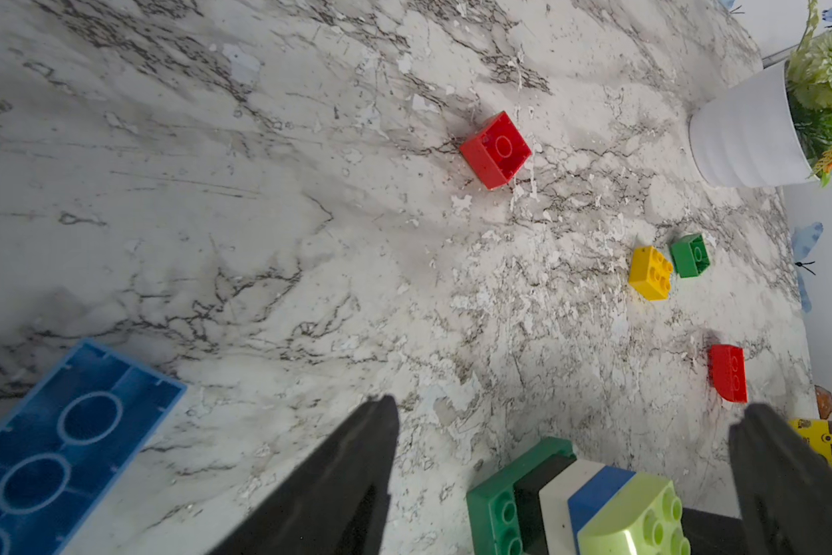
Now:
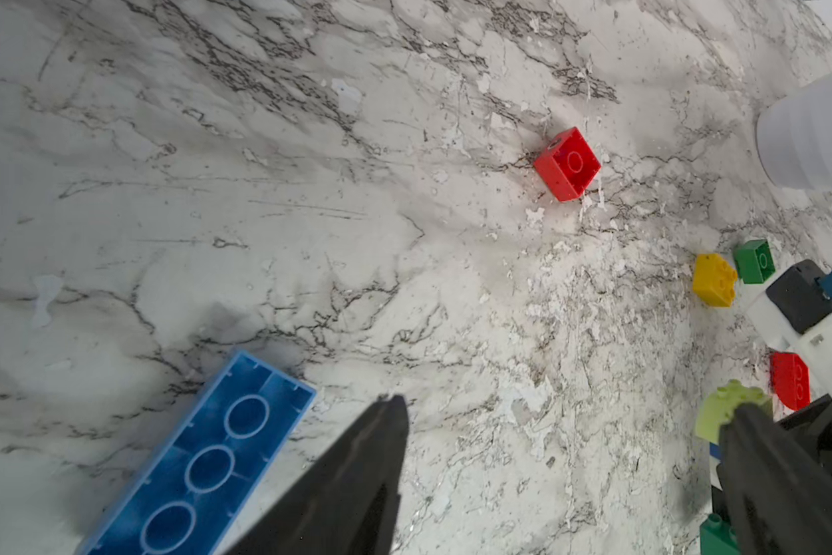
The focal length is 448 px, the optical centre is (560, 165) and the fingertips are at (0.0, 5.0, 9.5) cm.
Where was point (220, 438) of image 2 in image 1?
[51, 445]
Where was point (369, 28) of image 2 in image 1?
out of view
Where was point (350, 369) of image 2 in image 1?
[237, 366]
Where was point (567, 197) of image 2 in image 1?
[496, 184]
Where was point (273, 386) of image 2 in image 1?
[130, 383]
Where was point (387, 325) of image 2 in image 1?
[286, 316]
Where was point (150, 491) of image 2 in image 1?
out of view
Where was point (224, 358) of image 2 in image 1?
[65, 353]
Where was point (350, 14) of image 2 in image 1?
out of view
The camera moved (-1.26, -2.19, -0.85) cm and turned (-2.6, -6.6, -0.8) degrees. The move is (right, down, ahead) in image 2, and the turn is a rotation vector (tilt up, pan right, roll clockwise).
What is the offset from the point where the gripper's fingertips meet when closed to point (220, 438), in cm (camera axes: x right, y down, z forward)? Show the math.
Match in image 1: (51, 445)
Lens distortion: small
Without the rotation = (51, 445) rotated by (2.6, 6.6, 0.8) degrees = (163, 383)
Disparity in x = 163 - 220 = -57 px
Pixels from centre = 163 - 560 = -397 px
Depth = (focal length · move right - pixels from centre · move ahead) / disparity = (448 · (-1.26) - (-397) · (-0.85)) / (-57) = (-564.48 - 337.45) / (-57) = -901.93 / (-57) = 15.8 cm
Right of the camera ≈ -12.1 cm
Down from the camera ≈ 9.0 cm
From the fingertips = (right, down, depth) - fingertips = (-12.1, 9.0, 15.8) - (0.0, 5.0, 9.5) = (-12.1, 4.0, 6.3) cm
Would the fingertips close on that exact spot? no
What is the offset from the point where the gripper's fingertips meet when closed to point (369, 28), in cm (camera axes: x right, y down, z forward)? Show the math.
Match in image 1: out of view, so can't triangulate
Depth ≈ 23.6 cm
Right of the camera ≈ -10.1 cm
Down from the camera ≈ -6.8 cm
From the fingertips = (right, down, depth) - fingertips = (-10.1, -6.8, 23.6) - (0.0, 5.0, 9.5) = (-10.1, -11.8, 14.1) cm
Would the fingertips close on that exact spot? no
